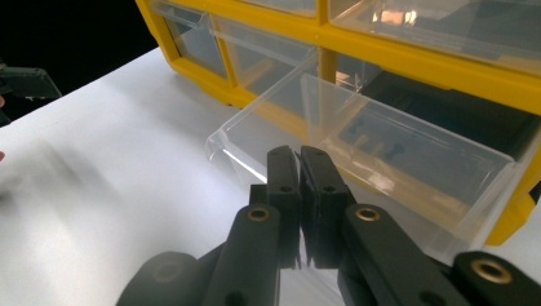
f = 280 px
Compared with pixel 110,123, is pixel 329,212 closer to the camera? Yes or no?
Yes

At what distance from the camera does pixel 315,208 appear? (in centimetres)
8.0 centimeters or so.

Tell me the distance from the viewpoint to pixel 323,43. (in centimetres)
Its depth is about 17.1 centimeters.

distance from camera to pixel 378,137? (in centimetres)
Its depth is about 19.3 centimeters.

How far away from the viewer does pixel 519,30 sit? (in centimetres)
It's roughly 10.9 centimeters from the lens.

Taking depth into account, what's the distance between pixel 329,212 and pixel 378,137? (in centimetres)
About 13.3 centimeters apart.

